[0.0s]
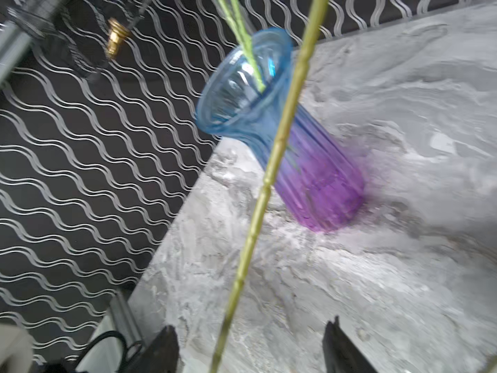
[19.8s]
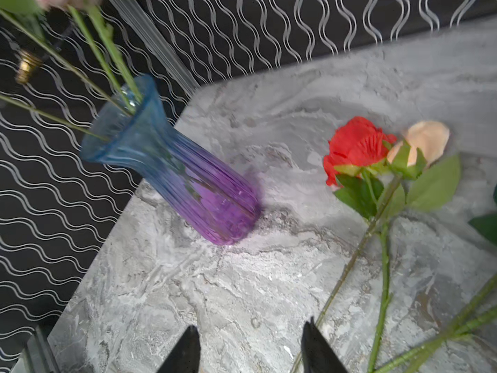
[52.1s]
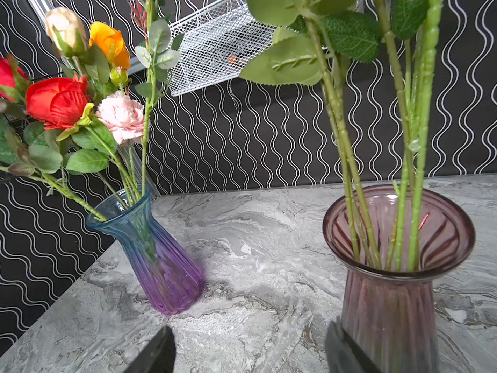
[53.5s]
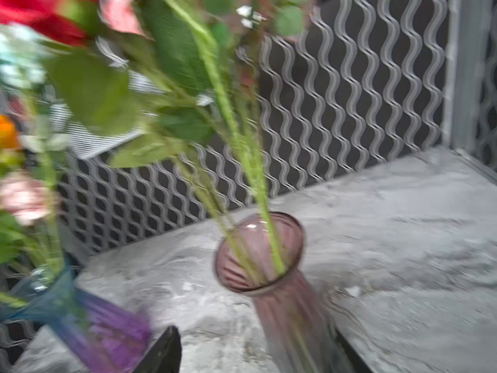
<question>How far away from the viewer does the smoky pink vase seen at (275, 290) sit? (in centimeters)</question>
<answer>20.2</answer>
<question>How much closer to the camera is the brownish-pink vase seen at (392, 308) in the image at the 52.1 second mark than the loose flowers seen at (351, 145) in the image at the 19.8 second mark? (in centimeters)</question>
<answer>9.4</answer>
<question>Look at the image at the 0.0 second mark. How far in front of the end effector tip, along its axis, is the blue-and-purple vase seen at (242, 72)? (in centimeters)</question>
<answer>20.1</answer>
